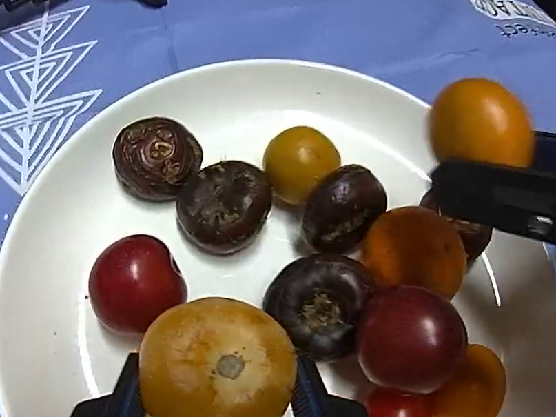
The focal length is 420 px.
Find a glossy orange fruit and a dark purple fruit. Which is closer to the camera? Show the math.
Glossy orange fruit: pixel (477, 120), depth ≈ 10.0 cm
Dark purple fruit: pixel (224, 201), depth ≈ 17.6 cm
Compare the depths: 10.0 < 17.6
Closer to the camera: glossy orange fruit
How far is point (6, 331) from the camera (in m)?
0.150
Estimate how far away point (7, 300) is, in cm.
15.5
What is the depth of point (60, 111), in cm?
24.4
